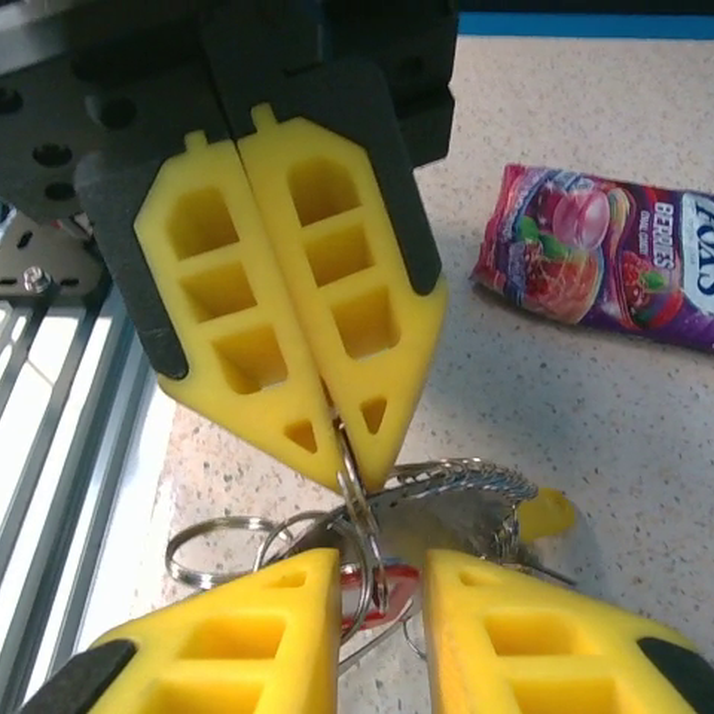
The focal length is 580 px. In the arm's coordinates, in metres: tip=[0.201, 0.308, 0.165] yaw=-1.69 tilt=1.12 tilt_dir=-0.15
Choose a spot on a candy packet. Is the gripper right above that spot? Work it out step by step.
Candy packet: at (582, 249)
Going straight down, the gripper lands at: (362, 710)
Gap right in the picture ≈ 0.121 m
Gap up in the picture ≈ 0.219 m
Picture right, in the arm's axes = (cos(yaw), sin(yaw)) = (cos(-1.69), sin(-1.69)) = (-0.119, -0.993)
Picture up, in the arm's axes = (-sin(yaw), cos(yaw)) = (0.993, -0.119)
Move = gap right × picture right + gap up × picture up = 0.121 × (-0.119, -0.993) + 0.219 × (0.993, -0.119) = (0.203, -0.146) m
Goal = tip + move = (0.201, 0.308) + (0.203, -0.146) = (0.404, 0.162) m
Distance to move = √(0.203² + (-0.146)²) = 0.250 m
Lined up (within 0.02 m)? 0.250 ≥ 0.02, so no
